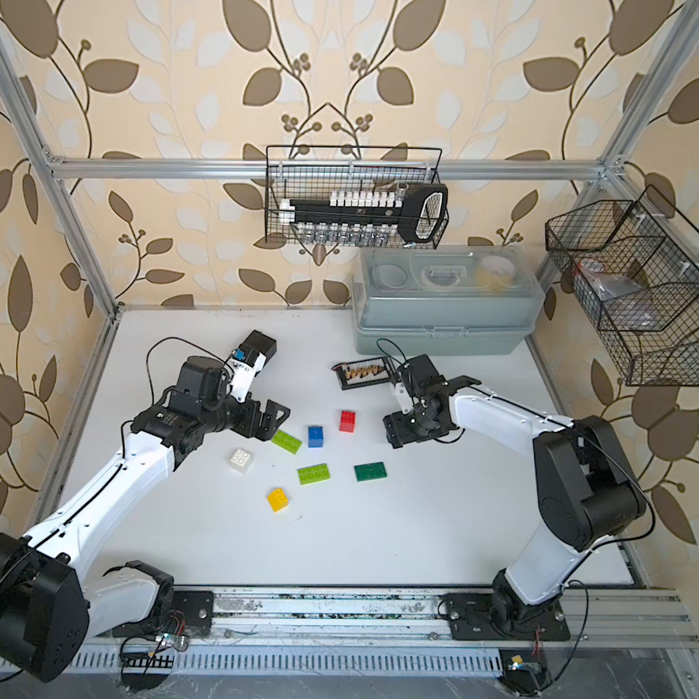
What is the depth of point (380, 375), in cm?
106.3
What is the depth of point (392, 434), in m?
0.869
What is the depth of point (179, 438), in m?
0.566
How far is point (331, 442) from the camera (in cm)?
97.3
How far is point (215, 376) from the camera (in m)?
0.640
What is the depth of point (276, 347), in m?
1.126
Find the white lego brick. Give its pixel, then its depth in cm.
(240, 460), 90.4 cm
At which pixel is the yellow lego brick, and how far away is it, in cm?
(277, 496), 86.8 cm
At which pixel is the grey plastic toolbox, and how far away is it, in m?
(406, 299), 0.960 m
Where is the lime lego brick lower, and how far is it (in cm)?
(313, 474), 91.6 cm
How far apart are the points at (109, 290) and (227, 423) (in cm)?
72.6
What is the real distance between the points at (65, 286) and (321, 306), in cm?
66.7
